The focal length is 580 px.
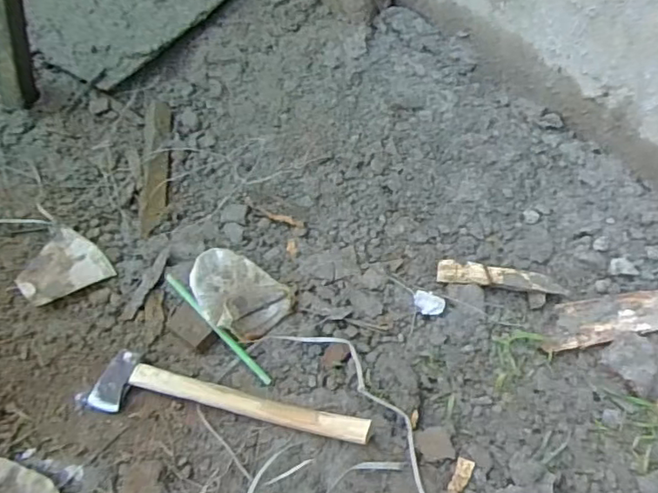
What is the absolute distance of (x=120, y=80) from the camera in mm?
1083

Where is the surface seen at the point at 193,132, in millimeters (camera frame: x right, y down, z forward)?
(-238, -201, 1021)

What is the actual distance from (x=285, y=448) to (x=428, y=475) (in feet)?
0.538

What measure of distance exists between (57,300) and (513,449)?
24.65 inches

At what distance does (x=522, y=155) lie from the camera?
0.871 meters

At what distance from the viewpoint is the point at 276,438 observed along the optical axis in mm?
670

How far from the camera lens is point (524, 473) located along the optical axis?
1.957ft

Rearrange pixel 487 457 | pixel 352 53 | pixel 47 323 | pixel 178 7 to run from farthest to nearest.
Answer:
pixel 178 7
pixel 352 53
pixel 47 323
pixel 487 457

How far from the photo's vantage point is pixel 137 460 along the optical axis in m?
0.665

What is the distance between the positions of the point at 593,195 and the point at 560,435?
355 mm

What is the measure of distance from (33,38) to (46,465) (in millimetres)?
848

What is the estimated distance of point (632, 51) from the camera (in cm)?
70.6

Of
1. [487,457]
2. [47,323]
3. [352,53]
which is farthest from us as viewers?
[352,53]

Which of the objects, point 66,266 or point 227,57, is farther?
point 227,57

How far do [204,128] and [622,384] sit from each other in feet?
2.515

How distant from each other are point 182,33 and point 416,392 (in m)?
0.821

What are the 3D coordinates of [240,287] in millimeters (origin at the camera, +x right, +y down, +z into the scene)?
(-122, 57, 799)

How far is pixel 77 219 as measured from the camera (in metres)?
0.916

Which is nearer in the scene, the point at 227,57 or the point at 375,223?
the point at 375,223

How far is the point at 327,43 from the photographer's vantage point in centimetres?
104.2

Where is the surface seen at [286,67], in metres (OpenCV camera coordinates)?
(-0.076, -0.324, 1.043)

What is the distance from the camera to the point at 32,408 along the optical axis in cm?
72.3

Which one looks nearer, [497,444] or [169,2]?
[497,444]
